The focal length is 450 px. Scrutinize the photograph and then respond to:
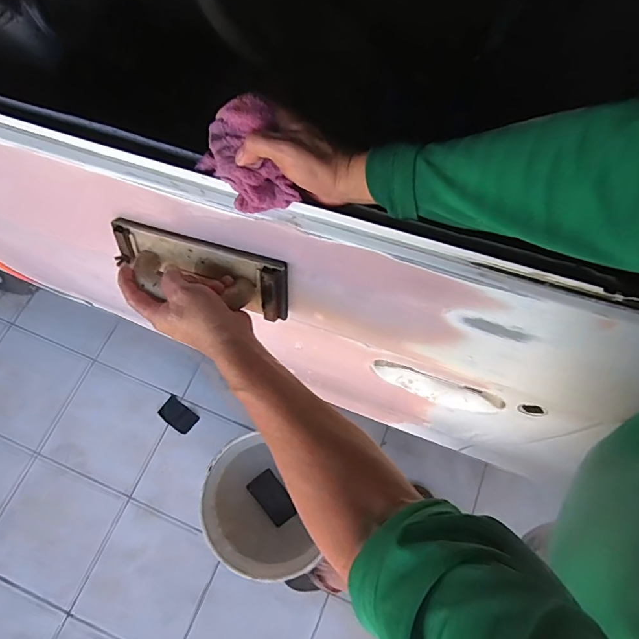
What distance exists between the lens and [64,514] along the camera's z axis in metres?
1.23

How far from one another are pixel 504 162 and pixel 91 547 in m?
1.36

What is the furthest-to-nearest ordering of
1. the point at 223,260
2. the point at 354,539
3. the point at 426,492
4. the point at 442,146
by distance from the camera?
the point at 426,492 > the point at 223,260 > the point at 442,146 > the point at 354,539

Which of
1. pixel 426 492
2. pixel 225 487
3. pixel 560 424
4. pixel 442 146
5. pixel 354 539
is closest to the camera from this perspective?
pixel 354 539

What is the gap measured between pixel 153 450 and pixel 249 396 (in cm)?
100.9

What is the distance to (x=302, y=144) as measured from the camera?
1.328ft

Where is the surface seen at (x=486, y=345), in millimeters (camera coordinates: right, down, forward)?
(174, 27, 474)

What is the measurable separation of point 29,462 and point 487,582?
1.41 m

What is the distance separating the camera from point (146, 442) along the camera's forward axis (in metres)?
1.30

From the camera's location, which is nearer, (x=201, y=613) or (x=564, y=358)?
(x=564, y=358)

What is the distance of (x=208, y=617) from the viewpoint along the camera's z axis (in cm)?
118.9

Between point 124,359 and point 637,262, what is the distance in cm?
135.8

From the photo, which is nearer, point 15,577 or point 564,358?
point 564,358

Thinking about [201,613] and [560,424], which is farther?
[201,613]

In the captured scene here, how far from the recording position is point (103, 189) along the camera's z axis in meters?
0.52

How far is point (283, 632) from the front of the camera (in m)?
1.22

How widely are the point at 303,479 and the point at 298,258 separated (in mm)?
231

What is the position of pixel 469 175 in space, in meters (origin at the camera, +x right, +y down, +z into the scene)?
(0.116, -0.112, 0.354)

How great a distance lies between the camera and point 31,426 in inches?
51.21

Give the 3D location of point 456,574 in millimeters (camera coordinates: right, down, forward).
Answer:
(75, 140, 249)

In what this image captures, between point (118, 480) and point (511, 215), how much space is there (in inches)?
50.38

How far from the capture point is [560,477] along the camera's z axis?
32.94 inches

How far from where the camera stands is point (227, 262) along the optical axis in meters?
0.51
